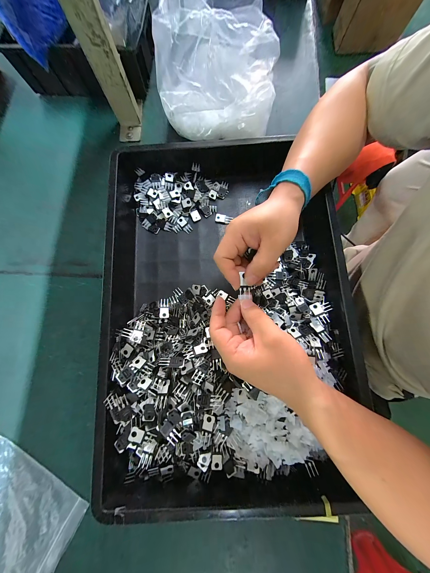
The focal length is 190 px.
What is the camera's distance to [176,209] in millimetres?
361

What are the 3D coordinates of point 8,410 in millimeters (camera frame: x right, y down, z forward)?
(-363, 219, 326)

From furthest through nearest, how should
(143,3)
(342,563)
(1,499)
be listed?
(143,3) → (1,499) → (342,563)

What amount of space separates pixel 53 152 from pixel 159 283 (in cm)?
39.2

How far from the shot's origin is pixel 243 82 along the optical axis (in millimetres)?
268

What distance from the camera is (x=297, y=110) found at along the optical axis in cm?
44.7

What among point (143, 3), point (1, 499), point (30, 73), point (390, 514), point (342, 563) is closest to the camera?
point (390, 514)

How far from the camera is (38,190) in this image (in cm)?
40.1

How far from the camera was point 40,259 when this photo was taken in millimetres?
367

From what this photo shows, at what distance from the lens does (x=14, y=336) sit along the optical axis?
1.156 ft

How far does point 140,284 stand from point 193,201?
7.44 inches

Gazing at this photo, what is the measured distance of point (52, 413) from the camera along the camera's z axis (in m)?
0.320

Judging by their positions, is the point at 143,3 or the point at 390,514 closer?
the point at 390,514

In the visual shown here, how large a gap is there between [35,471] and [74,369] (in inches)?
6.41

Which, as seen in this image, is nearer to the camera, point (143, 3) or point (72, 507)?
point (72, 507)

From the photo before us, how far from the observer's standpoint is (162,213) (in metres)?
0.362

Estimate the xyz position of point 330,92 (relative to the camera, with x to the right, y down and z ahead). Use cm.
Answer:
(16.0, -27.1, 25.9)

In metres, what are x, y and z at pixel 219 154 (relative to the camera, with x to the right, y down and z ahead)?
(0.007, -0.240, 0.338)

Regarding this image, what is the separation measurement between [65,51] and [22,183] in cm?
27.7

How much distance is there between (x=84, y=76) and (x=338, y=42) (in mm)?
2227

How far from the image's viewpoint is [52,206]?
15.40 inches

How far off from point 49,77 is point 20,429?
2.326ft
